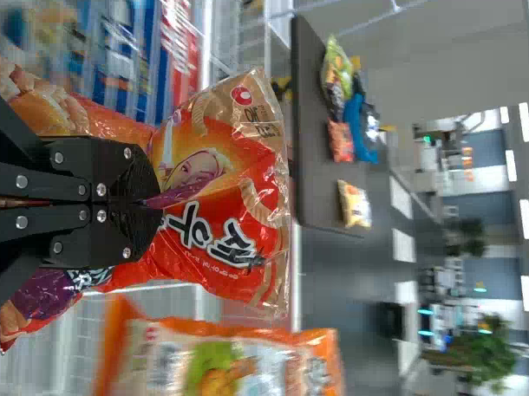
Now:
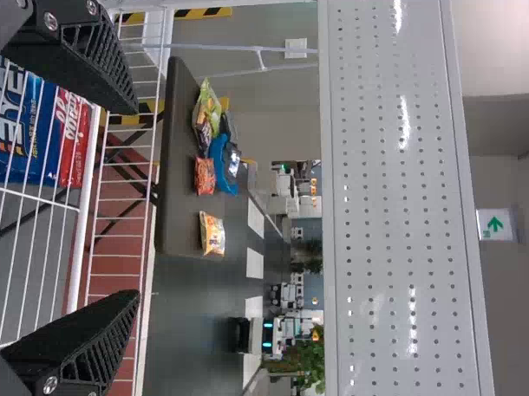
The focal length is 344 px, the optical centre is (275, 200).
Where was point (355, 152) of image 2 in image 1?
out of view
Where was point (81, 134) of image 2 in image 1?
[193, 66]
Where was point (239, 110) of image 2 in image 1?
[373, 67]
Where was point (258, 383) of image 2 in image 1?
[418, 374]
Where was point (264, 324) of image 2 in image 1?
[419, 311]
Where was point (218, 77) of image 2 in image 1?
[345, 35]
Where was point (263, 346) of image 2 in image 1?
[419, 334]
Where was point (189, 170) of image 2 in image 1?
[323, 135]
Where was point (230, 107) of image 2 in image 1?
[362, 65]
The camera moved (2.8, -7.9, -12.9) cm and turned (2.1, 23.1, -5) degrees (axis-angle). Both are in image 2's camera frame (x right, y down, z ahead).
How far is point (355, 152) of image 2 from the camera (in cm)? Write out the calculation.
In image 1: out of view, so can't triangulate
Depth ≈ 46.1 cm
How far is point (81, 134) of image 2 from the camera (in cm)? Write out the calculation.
In image 1: (193, 66)
Lens distortion: small
Corrected for the turn = (193, 66) rotated by (-2.1, -23.1, 5) degrees = (39, 41)
Disparity in y = 41 - 134 = -93 px
Pixels from centre = 41 - 200 = -159 px
Depth = (focal length * move down - pixels from centre * move ahead) / disparity = (344 * (-7.9) - (-159) * (-12.9)) / (-93) = (-2717.6 - 2051.1) / (-93) = -4768.7 / (-93) = 51.3 cm
